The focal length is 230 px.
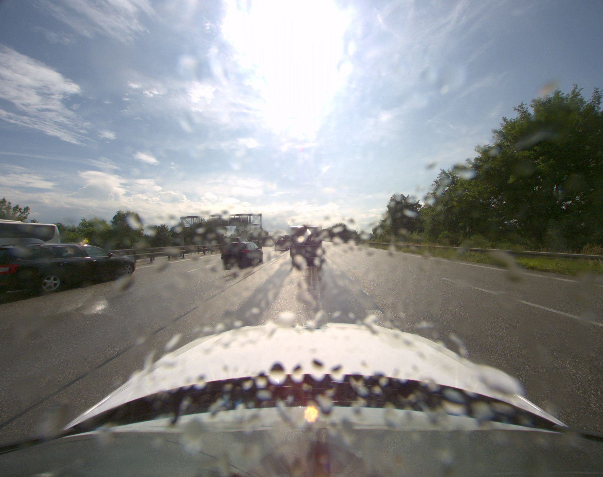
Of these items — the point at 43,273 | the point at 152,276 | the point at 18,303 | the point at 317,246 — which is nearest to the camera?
the point at 18,303

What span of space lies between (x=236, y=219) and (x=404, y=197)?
3945 cm

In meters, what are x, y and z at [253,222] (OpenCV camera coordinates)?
(-13.09, -3.55, 56.67)

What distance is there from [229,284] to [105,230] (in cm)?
4924

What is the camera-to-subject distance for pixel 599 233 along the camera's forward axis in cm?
1056

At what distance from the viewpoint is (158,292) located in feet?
21.8

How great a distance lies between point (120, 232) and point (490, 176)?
58.5 metres

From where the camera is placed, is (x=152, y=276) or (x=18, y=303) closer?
(x=18, y=303)

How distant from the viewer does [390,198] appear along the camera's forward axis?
38297 millimetres

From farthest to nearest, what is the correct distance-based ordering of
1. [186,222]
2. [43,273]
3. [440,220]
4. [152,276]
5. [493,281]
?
[186,222] > [440,220] > [152,276] > [493,281] > [43,273]

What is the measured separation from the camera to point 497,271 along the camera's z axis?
9.64 meters

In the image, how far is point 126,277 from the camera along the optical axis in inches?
374

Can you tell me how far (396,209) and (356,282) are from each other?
32.3m

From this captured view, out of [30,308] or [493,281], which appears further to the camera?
[493,281]

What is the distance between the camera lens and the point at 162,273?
10.6 metres

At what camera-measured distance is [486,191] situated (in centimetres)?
1633

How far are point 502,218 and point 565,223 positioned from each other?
551 centimetres

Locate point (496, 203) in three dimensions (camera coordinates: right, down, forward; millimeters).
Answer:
(17493, -3045, 20660)

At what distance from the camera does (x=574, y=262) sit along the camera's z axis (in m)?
9.20

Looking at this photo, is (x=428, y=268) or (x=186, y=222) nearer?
(x=428, y=268)

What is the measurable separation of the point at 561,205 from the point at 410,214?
22650 mm

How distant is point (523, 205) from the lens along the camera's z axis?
15.8m

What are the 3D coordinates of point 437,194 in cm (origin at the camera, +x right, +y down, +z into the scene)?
(1468, -463, 2511)
